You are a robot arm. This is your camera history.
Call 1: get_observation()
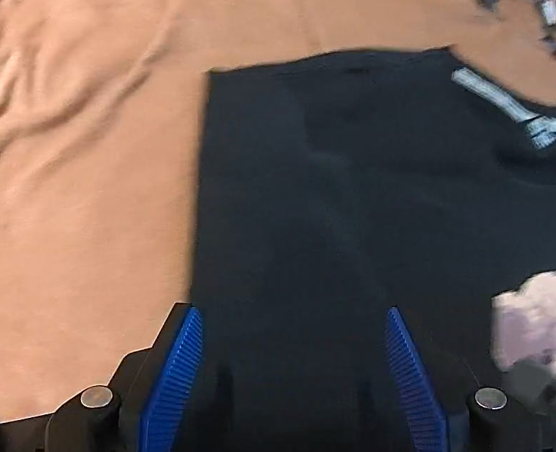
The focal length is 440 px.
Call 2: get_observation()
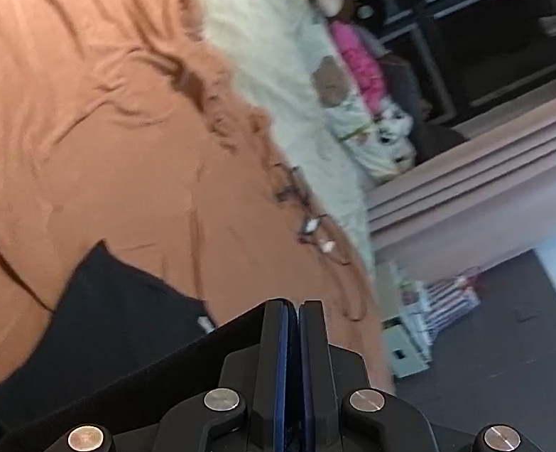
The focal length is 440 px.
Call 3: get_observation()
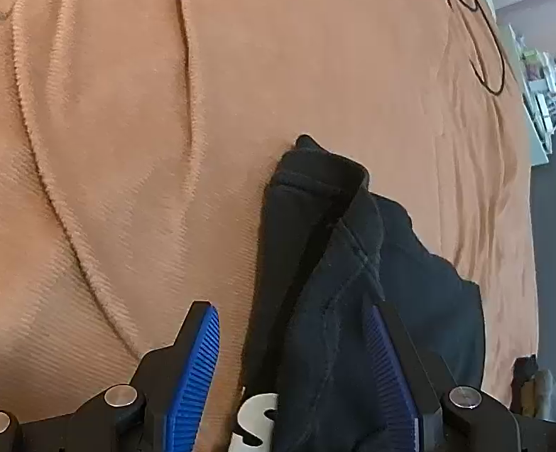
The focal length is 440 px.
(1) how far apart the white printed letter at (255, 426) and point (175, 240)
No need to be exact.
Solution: Around 8 centimetres.
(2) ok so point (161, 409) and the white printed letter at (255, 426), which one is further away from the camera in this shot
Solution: The white printed letter at (255, 426).
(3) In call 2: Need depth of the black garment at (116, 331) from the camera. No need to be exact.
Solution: Around 39 centimetres.
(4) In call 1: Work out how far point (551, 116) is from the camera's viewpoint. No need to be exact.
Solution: Around 33 centimetres.
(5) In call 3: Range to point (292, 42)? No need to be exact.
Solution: Around 27 centimetres.
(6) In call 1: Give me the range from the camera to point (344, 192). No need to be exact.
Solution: Around 23 centimetres.
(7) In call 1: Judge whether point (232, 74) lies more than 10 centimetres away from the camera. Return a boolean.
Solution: True
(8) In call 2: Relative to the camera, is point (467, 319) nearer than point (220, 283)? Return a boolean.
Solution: False
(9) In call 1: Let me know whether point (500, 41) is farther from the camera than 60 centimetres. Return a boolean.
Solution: False
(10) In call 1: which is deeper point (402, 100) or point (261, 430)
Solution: Point (402, 100).
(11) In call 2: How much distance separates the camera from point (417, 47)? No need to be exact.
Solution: Around 239 centimetres.
